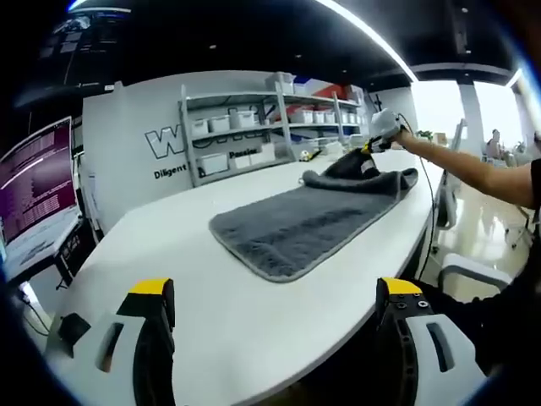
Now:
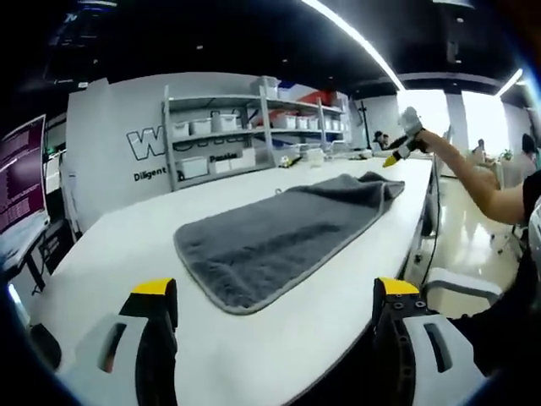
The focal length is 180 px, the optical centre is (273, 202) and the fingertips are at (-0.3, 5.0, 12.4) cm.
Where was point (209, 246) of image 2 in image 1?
[246, 230]
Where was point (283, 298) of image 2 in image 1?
[318, 268]
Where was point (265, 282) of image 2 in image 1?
[303, 255]
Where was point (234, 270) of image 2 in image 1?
[275, 247]
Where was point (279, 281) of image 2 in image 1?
[314, 254]
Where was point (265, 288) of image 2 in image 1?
[303, 259]
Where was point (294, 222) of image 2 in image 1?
[321, 207]
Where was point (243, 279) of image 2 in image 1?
[283, 254]
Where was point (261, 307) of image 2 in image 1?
[301, 275]
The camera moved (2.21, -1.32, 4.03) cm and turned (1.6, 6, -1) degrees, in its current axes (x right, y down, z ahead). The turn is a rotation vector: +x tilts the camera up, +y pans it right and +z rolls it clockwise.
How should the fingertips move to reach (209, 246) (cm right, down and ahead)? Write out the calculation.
In image 1: (246, 230)
Lens distortion: too large to triangulate
Depth ~ 28.8 cm
Right of the camera ~ -11.0 cm
Down from the camera ~ 7.6 cm
Offset = (right, down, depth) - fingertips = (-11.0, 7.6, 28.8) - (-0.3, 5.0, 12.4) = (-10.7, 2.6, 16.4) cm
Is that point where the fingertips would close? no
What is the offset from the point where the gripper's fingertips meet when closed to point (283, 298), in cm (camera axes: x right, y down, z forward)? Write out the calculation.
In image 1: (318, 268)
Lens distortion: too large to triangulate
Depth ~ 17.1 cm
Right of the camera ~ 1.0 cm
Down from the camera ~ 10.2 cm
Offset = (right, down, depth) - fingertips = (1.0, 10.2, 17.1) - (-0.3, 5.0, 12.4) = (1.3, 5.2, 4.7) cm
Is that point where the fingertips would close? no
